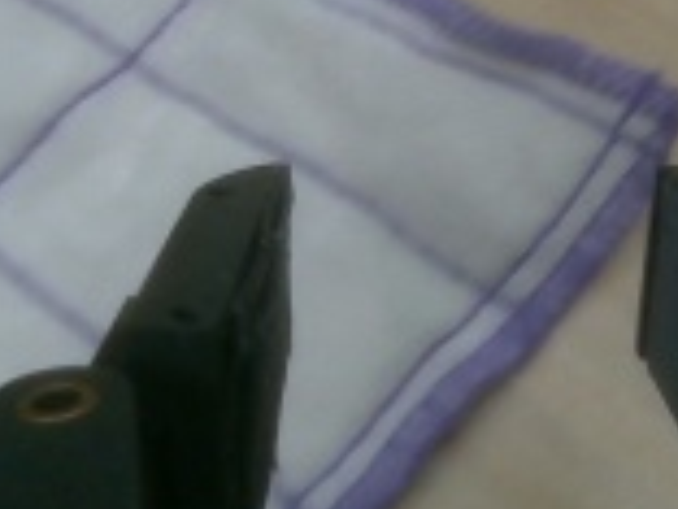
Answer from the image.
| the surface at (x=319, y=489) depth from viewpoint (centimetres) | 15 |
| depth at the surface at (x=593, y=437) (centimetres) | 15 |
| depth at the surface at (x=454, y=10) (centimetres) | 18 |
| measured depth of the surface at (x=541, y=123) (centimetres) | 17 |
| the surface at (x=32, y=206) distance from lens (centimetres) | 17 |
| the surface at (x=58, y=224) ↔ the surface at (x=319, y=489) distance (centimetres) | 7 |
